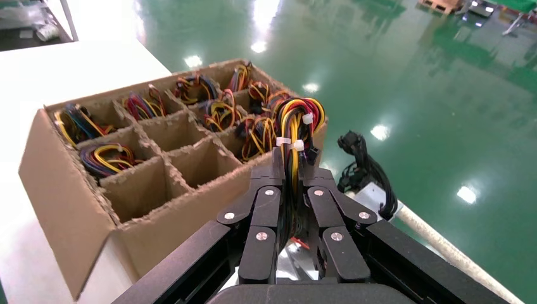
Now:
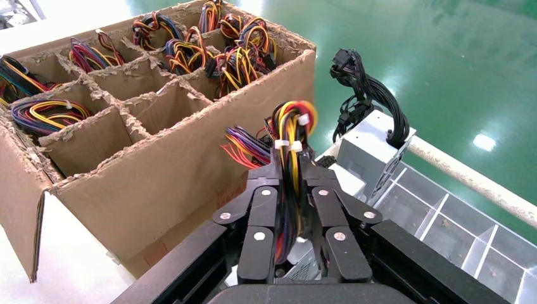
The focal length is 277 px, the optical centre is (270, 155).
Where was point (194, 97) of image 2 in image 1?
[224, 154]
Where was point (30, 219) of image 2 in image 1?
[90, 250]
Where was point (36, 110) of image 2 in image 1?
[99, 154]
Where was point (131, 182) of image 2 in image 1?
[171, 227]
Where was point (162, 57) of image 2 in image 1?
[198, 112]
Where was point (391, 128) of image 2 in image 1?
[383, 202]
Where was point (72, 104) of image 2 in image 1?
[122, 148]
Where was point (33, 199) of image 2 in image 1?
[98, 238]
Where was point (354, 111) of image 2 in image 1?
[354, 176]
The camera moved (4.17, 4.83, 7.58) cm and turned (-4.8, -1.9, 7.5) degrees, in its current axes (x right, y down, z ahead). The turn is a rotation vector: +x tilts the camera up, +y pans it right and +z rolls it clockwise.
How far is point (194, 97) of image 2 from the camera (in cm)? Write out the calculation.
In image 1: (224, 154)
Lens distortion: small
With the camera's turn undone = (224, 154) rotated by (4.8, 1.9, -7.5) degrees = (232, 136)
Disparity in y = 136 - 97 = 39 px
Pixels from centre = 136 - 155 = -19 px
Depth = (focal length · move down - pixels from centre · move ahead) / disparity = (277 · 4.83 - (-19) · 7.58) / 39 = (1337.91 - (-144.02)) / 39 = 1481.93 / 39 = 38.0 cm
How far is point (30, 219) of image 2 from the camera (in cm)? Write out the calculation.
In image 1: (90, 250)
Lens distortion: small
With the camera's turn undone = (90, 250) rotated by (4.8, 1.9, -7.5) degrees = (119, 244)
Disparity in x = 119 - 30 = 89 px
Pixels from centre = 119 - 270 = -151 px
Depth = (focal length · move right - pixels from centre · move ahead) / disparity = (277 · 4.17 - (-151) · 7.58) / 89 = (1155.09 - (-1144.58)) / 89 = 2299.67 / 89 = 25.8 cm
